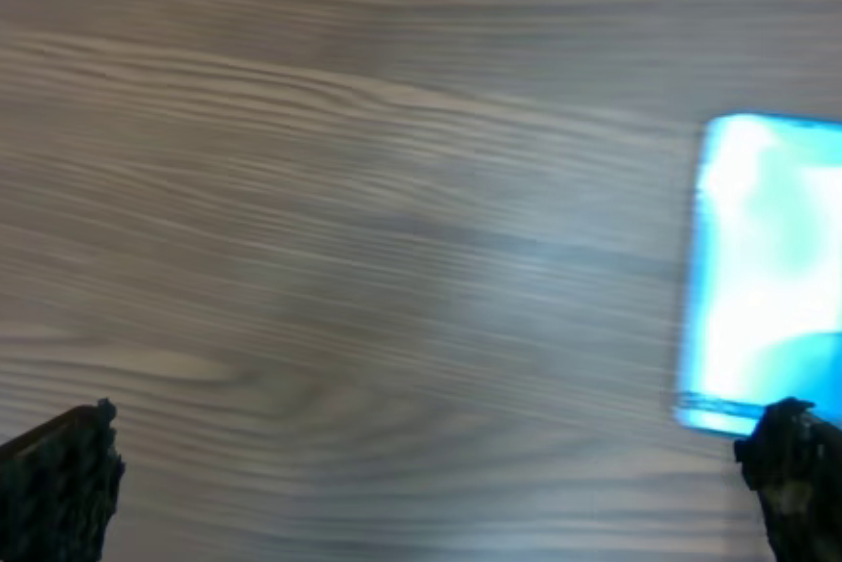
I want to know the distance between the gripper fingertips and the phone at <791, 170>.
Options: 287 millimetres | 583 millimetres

287 millimetres

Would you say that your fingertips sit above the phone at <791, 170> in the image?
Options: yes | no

no

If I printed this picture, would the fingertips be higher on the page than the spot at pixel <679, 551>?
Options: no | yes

yes

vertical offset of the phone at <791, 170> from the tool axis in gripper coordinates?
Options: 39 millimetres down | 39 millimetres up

39 millimetres down

